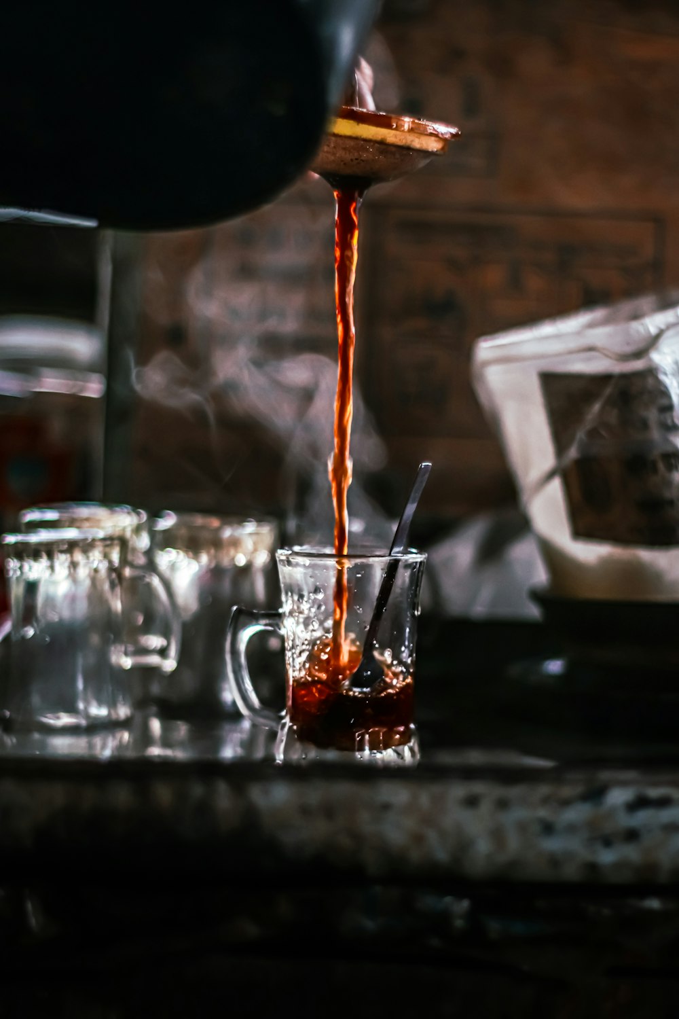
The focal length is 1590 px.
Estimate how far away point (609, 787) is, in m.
0.621
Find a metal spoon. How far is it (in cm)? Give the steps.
Pixel: (397, 548)
Opposite edges: (358, 689), (424, 462)
Span in the image = √((424 − 358)² + (689 − 462)²) = 236 px
Actual span ≈ 10.6 cm
Distance from the camera = focal length × actual span / span in the image = 1590 × 10.6 / 236 = 71.4 cm
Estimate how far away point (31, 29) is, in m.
0.520
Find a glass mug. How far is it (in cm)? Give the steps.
Pixel: (336, 658)
Opposite edges: (332, 552), (336, 760)
Span in the image = √((336 − 332)² + (760 − 552)²) = 208 px
Actual span ≈ 9.4 cm
Distance from the camera = focal length × actual span / span in the image = 1590 × 9.4 / 208 = 71.9 cm
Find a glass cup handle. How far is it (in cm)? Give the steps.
Pixel: (240, 662)
Opposite edges: (246, 609), (256, 723)
Span in the image = √((256 − 246)² + (723 − 609)²) = 114 px
Actual span ≈ 5.6 cm
Distance from the camera = focal length × actual span / span in the image = 1590 × 5.6 / 114 = 78.1 cm
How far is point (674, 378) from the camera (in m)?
0.848
